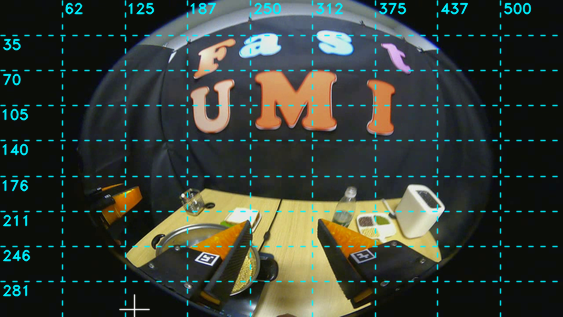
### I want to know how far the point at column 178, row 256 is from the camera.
Roughly 0.060 meters.

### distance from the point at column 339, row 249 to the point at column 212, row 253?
It's about 0.092 meters.

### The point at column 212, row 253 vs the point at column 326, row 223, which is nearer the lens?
I'd say the point at column 212, row 253.

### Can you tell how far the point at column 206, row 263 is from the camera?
Approximately 0.061 meters.

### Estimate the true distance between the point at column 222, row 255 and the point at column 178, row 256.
Straight line: 0.033 meters.

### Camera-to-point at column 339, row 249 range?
It's roughly 0.084 meters from the lens.

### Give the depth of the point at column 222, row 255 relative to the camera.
Roughly 0.079 meters from the viewpoint.

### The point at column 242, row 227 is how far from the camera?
Roughly 0.130 meters from the viewpoint.

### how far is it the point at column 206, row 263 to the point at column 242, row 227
They're about 0.069 meters apart.

